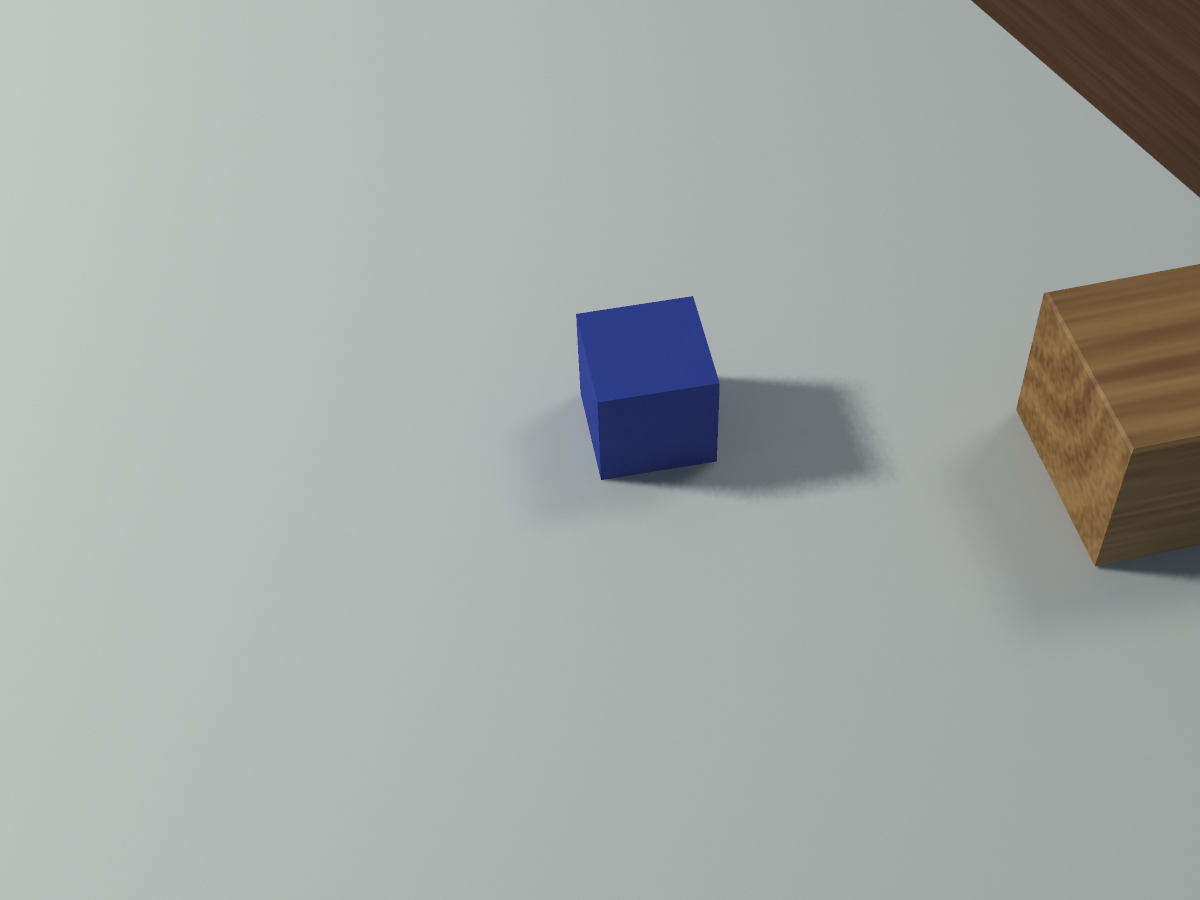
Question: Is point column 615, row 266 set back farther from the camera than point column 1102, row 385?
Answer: yes

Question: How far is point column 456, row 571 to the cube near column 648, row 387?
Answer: about 4.4 cm

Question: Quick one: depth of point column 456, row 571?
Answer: about 28.7 cm

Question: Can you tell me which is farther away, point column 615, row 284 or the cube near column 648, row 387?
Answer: point column 615, row 284

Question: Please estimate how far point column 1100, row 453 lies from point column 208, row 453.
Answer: about 15.0 cm

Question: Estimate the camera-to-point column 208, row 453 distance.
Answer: about 30.4 cm

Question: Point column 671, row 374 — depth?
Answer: about 28.6 cm

